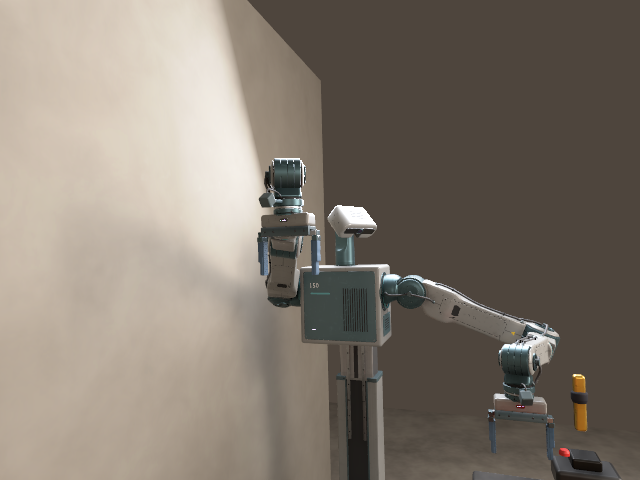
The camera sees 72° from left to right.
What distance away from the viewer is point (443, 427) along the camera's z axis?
3455mm

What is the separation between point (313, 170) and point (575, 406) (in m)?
1.78

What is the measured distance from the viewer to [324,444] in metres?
2.50

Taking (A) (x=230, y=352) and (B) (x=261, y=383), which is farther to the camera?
(B) (x=261, y=383)

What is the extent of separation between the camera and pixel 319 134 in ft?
8.54

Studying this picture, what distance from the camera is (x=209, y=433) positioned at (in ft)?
4.75

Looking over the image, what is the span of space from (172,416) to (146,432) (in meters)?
0.11

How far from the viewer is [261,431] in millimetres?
1790

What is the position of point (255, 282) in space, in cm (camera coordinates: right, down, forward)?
(-26.4, 17.4, 178.5)

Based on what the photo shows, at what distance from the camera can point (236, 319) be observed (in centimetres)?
163.5

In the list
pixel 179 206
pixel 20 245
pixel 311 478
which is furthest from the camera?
pixel 311 478

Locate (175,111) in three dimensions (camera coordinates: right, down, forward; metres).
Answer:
(-0.443, -0.394, 1.339)

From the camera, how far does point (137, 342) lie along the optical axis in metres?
1.16

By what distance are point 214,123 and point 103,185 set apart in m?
0.57

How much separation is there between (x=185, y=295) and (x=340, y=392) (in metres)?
0.74

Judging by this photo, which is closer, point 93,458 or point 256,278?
point 93,458

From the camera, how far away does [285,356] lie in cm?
203.7

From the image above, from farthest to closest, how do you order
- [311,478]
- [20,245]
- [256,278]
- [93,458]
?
1. [311,478]
2. [256,278]
3. [93,458]
4. [20,245]

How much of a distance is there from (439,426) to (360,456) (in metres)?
2.08

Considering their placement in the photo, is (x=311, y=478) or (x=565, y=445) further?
(x=565, y=445)

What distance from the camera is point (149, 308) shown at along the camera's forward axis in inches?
47.39

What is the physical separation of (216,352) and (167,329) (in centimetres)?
27.9

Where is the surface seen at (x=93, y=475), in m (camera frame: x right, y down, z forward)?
(-0.525, 0.546, 1.012)
